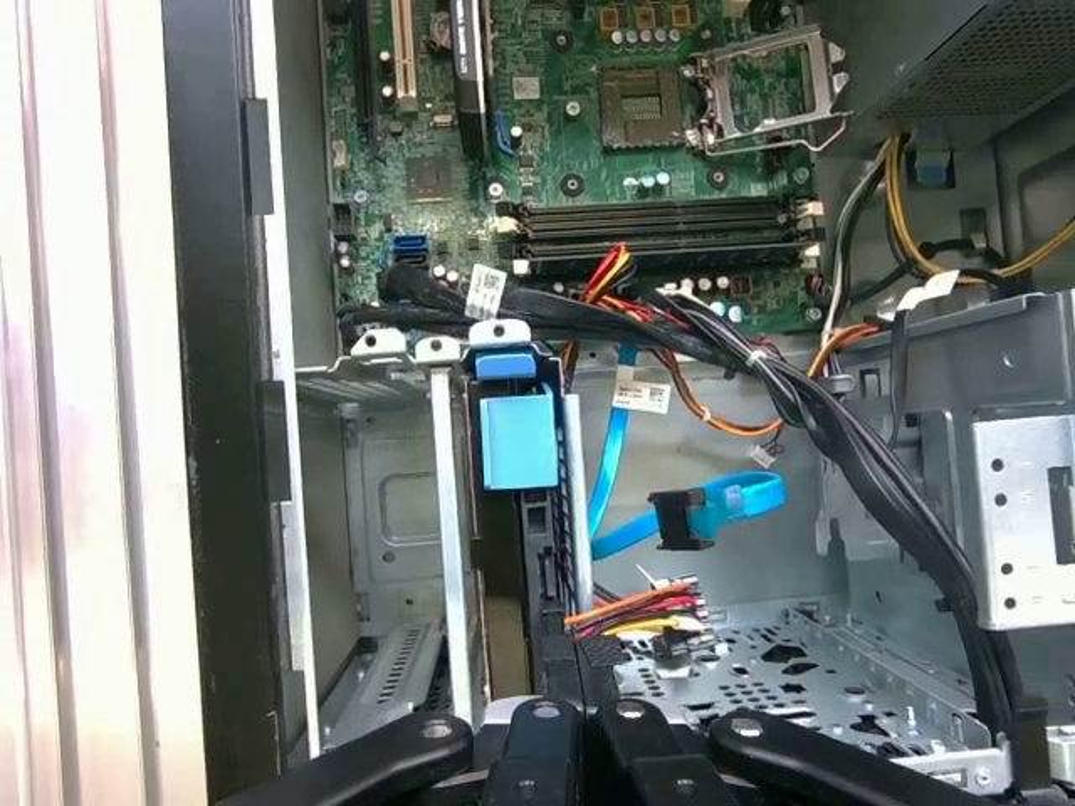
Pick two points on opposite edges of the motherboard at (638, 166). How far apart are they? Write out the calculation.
Actual span ≈ 24.3 cm
Edge pixels: (330, 166), (812, 166)
Apparent span = 812 - 330 = 482 px
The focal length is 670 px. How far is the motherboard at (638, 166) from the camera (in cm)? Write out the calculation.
Distance from the camera = focal length * actual span / apparent span = 670 * 24.3 / 482 = 33.8 cm
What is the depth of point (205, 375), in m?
0.168
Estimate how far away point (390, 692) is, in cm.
24.1
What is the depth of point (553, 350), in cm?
28.1
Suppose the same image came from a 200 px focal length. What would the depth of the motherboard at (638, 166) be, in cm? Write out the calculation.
Distance from the camera = focal length * actual span / apparent span = 200 * 24.3 / 482 = 10.1 cm
